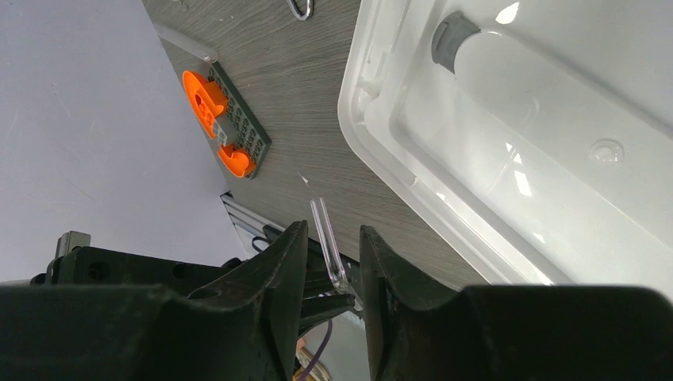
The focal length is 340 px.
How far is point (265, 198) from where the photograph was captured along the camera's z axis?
1.788 feet

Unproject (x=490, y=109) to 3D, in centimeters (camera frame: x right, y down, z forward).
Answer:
(8.2, -4.4, 18.4)

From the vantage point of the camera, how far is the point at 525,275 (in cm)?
21.6

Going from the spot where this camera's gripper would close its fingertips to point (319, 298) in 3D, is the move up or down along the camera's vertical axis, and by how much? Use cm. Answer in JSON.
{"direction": "down", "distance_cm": 3.5}

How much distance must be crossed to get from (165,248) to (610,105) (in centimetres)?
75.7

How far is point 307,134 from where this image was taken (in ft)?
1.153

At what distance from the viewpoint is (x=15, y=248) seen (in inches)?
22.03

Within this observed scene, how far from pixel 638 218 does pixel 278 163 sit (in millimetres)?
361

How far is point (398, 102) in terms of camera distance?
228 mm

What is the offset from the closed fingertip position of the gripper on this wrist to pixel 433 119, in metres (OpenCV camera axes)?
(0.063, -0.062, 0.066)

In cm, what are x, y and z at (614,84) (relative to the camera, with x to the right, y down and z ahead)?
(11.3, -4.4, 13.8)

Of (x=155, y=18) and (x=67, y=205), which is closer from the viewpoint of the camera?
(x=155, y=18)

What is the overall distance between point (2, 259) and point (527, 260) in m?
0.747

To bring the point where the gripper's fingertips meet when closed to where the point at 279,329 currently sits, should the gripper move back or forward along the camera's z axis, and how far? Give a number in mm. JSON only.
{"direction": "back", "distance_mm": 67}

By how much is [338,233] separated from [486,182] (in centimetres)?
22.4

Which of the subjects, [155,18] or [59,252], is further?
[155,18]

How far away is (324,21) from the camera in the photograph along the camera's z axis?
25.3cm

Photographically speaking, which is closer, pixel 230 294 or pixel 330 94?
pixel 230 294

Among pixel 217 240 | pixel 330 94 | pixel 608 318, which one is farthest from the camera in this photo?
pixel 217 240

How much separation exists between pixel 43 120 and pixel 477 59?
66.7cm

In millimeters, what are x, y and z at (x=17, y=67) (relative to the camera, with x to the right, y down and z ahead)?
(-490, -190, 519)

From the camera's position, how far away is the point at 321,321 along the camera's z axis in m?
0.175

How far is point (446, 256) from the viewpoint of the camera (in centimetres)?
27.8

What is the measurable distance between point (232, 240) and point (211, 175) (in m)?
0.163

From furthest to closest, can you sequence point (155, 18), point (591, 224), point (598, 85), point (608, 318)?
point (155, 18) > point (591, 224) > point (598, 85) > point (608, 318)

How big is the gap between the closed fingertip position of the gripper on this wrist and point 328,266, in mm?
29

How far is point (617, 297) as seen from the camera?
3.4cm
